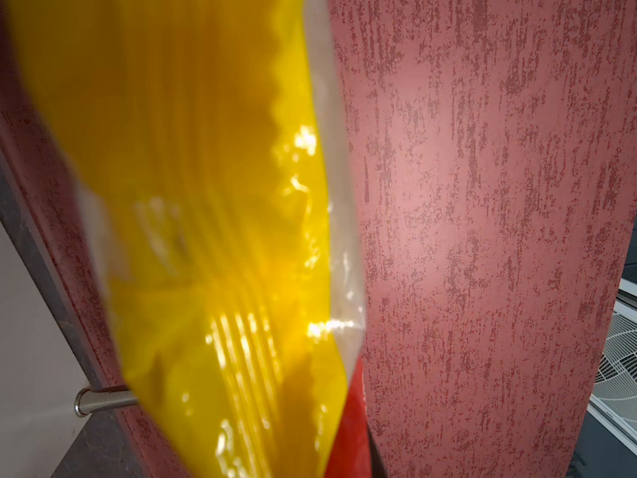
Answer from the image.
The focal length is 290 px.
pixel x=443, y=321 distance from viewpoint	52.4 centimeters.
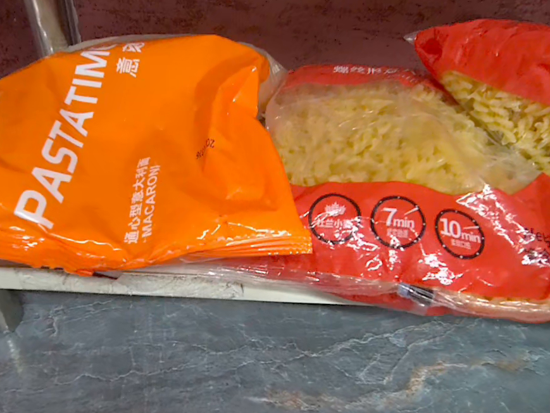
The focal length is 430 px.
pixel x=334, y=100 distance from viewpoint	26.5 centimeters.
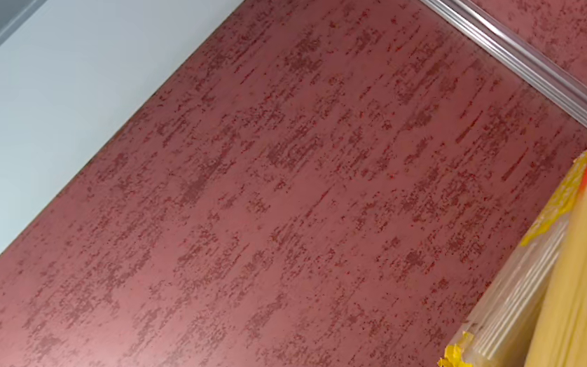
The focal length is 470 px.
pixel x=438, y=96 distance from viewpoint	70.0 centimeters.
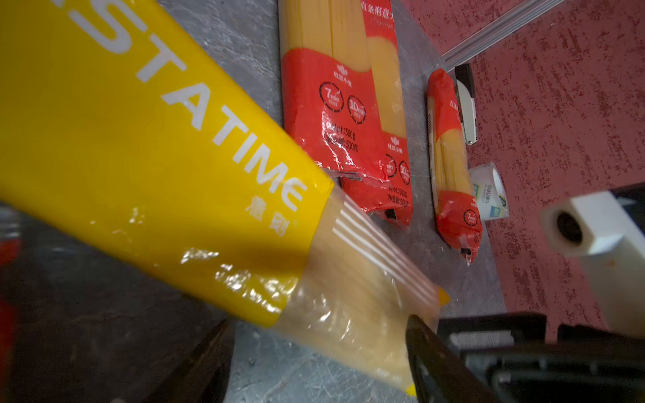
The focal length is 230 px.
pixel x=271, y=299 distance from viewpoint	9.9 centimeters.
